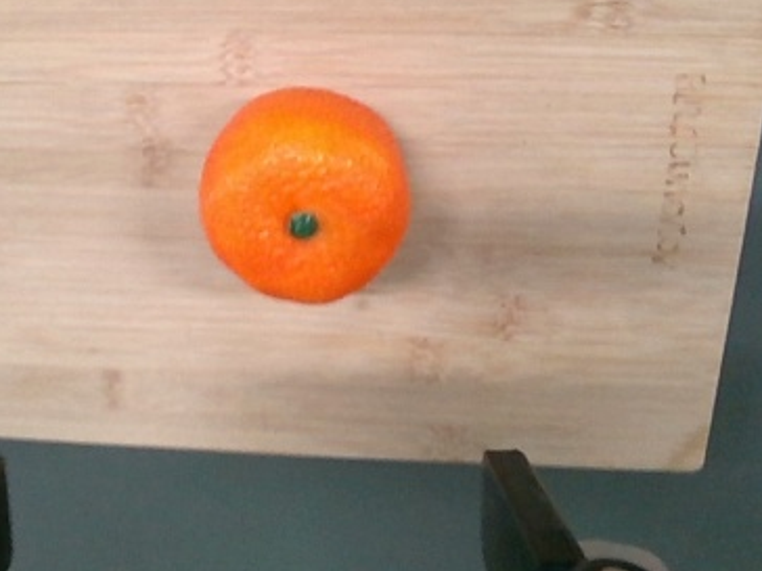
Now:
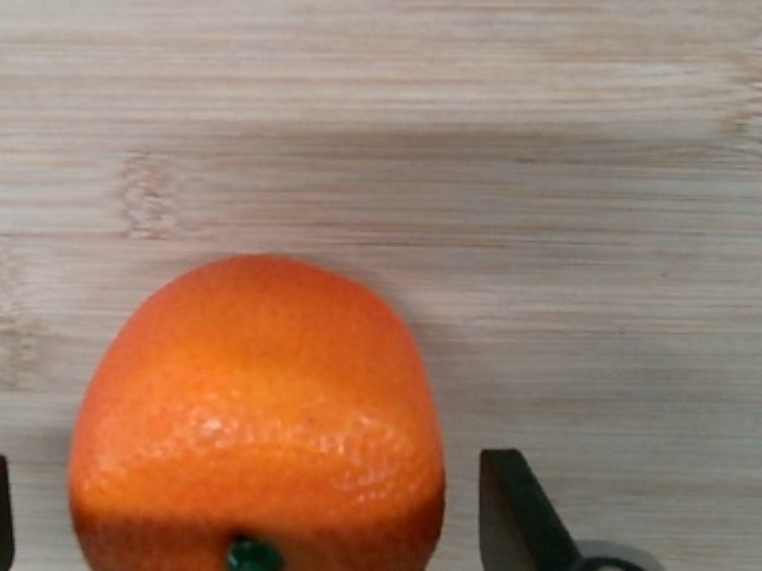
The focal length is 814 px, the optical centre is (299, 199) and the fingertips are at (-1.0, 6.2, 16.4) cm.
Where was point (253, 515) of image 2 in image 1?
[304, 199]
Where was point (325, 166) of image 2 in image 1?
[343, 38]
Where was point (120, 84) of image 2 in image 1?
out of view
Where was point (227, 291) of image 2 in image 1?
[285, 96]
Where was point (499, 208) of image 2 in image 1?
[446, 63]
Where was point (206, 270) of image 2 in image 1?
[271, 93]
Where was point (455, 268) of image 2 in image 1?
[421, 102]
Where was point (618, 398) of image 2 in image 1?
[524, 188]
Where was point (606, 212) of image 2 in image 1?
[510, 65]
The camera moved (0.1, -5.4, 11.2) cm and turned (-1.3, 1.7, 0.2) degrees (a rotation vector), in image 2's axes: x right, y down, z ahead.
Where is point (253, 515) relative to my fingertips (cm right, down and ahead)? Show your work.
Match in image 1: (304, 199)
Lens distortion: small
Corrected for the turn = (304, 199) rotated by (1.3, -1.7, -0.2) degrees = (280, 181)
Shift in y = 181 - 515 = -334 px
Pixels from centre = 181 - 199 = -18 px
Depth = (focal length · move down - pixels from centre · move ahead) / shift = (814 · (-5.4) - (-18) · 11.2) / (-334) = (-4395.6 - (-201.6)) / (-334) = -4194 / (-334) = 12.6 cm
Right of the camera = (x - centre x) · depth / focal length = (253 - 299) · 12.6 / 814 = -0.7 cm
Down from the camera = (y - centre y) · depth / focal length = (515 - 199) · 12.6 / 814 = 4.9 cm
From the fingertips = (right, down, depth) - fingertips = (-0.7, 4.9, 12.6) - (-1.0, 6.2, 16.4) = (0.3, -1.3, -3.8) cm
Between the fingers? maybe
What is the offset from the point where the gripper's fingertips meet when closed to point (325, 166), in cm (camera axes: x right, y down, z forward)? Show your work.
Match in image 1: (343, 38)
Lens distortion: small
Corrected for the turn = (343, 38) rotated by (1.3, -1.7, -0.2) degrees = (318, 19)
Shift in y = 19 - 166 = -147 px
Pixels from centre = 19 - 199 = -180 px
Depth = (focal length · move down - pixels from centre · move ahead) / shift = (814 · (-5.4) - (-180) · 11.2) / (-147) = (-4395.6 - (-2016)) / (-147) = -2379.6 / (-147) = 16.2 cm
Right of the camera = (x - centre x) · depth / focal length = (325 - 299) · 16.2 / 814 = 0.5 cm
Down from the camera = (y - centre y) · depth / focal length = (166 - 199) · 16.2 / 814 = -0.7 cm
From the fingertips = (right, down, depth) - fingertips = (0.5, -0.7, 16.2) - (-1.0, 6.2, 16.4) = (1.5, -6.9, -0.2) cm
Between the fingers? no
